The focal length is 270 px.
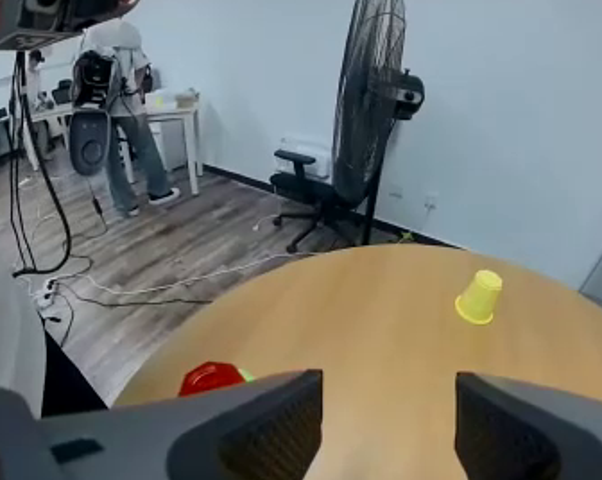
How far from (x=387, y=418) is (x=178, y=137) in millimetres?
3400

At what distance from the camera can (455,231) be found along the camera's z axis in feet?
5.589

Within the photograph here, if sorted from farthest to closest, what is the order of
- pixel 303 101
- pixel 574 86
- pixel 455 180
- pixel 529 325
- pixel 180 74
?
pixel 180 74
pixel 303 101
pixel 455 180
pixel 574 86
pixel 529 325

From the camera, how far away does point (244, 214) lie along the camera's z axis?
2275mm

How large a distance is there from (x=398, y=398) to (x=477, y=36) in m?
1.749

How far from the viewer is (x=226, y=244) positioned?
6.296 feet

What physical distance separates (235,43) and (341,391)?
2.687 m

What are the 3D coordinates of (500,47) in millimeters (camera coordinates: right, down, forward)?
(1004, -1088, 1009)

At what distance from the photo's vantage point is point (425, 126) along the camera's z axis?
1518 millimetres

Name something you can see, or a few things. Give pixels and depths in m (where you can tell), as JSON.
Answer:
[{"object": "yellow cup", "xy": [479, 298], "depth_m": 0.368}, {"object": "red cup", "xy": [210, 378]}]

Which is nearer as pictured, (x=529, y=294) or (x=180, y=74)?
(x=529, y=294)

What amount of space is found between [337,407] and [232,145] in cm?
271.3

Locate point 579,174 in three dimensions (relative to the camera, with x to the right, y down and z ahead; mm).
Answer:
(1498, -384, 952)

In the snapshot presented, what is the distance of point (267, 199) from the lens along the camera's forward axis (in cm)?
247.6

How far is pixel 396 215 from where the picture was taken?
195.3 centimetres

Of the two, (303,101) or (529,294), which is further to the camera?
(303,101)

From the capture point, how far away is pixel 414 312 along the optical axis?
41.6 cm

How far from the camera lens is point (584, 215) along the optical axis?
992 mm
